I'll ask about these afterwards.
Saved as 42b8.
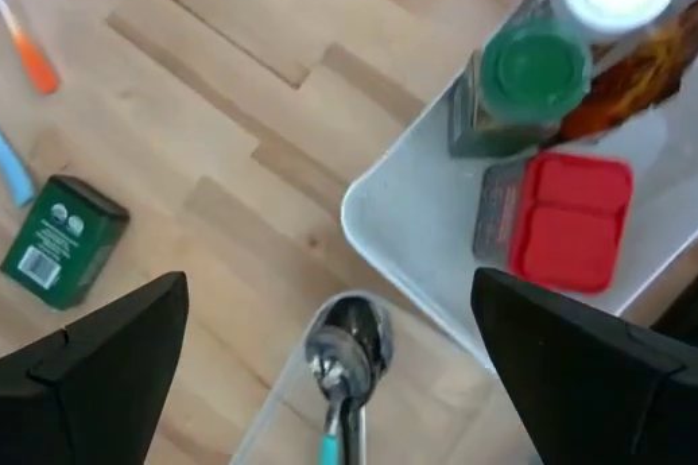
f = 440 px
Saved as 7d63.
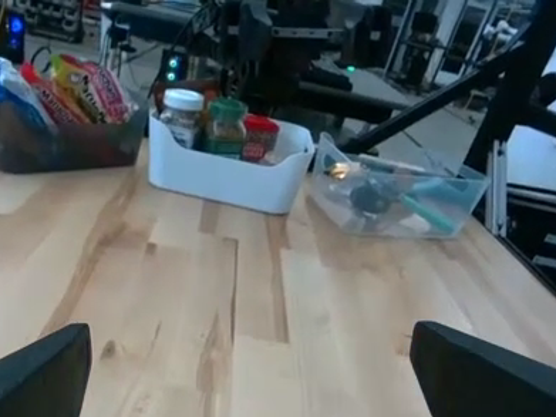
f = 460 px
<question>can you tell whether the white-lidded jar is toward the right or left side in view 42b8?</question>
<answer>Right.</answer>
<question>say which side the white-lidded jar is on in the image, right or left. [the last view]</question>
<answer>Left.</answer>
